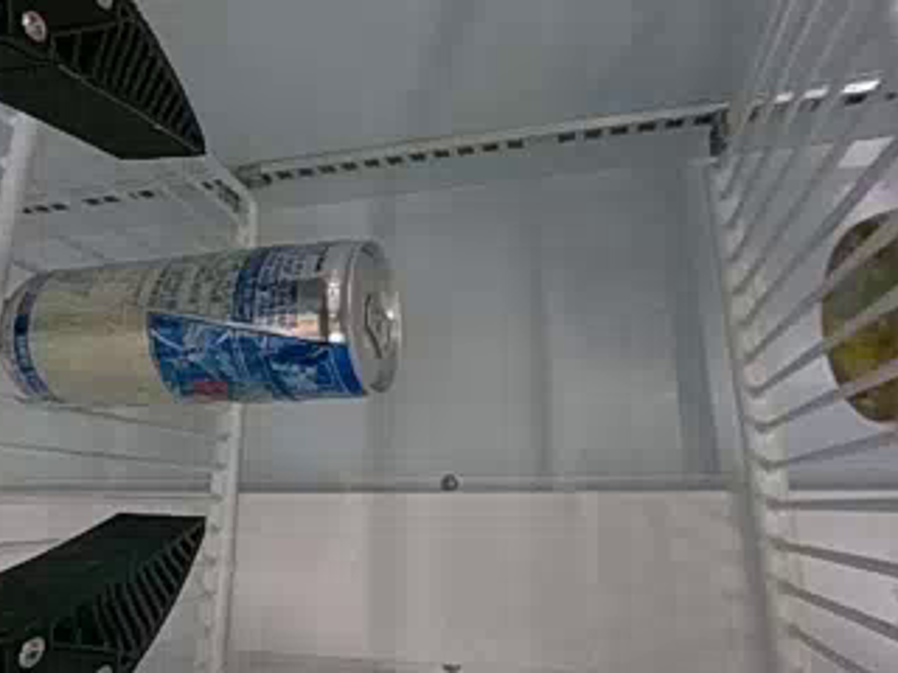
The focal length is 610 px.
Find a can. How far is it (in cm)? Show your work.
Pixel: (262, 323)
Opposite edges: (194, 255), (203, 403)
Span in pixels = √((203 − 194)² + (403 − 255)²) = 148 px
Actual span ≈ 4.9 cm
Distance = focal length × actual span ÷ span in pixels = 610 × 4.9 ÷ 148 = 20.2 cm
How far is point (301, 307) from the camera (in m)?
0.183
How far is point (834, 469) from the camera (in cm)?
29.3
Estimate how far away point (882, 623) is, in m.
0.175
